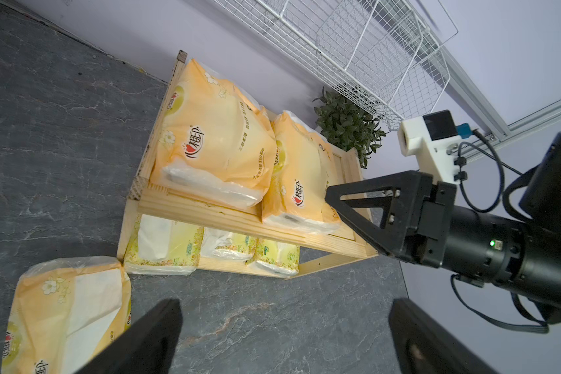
1. After rotating the image 360 degrees, is the orange-yellow tissue pack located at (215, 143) on the right or left of the potted plant?
left
2. Suppose a light puff of air blows the orange-yellow tissue pack slightly toward the camera's left. Do the orange-yellow tissue pack and the potted plant end up further apart or closer together?
further apart
3. If both were identical tools, which would look smaller to this wrist camera, the potted plant or the orange-yellow tissue pack?
the potted plant
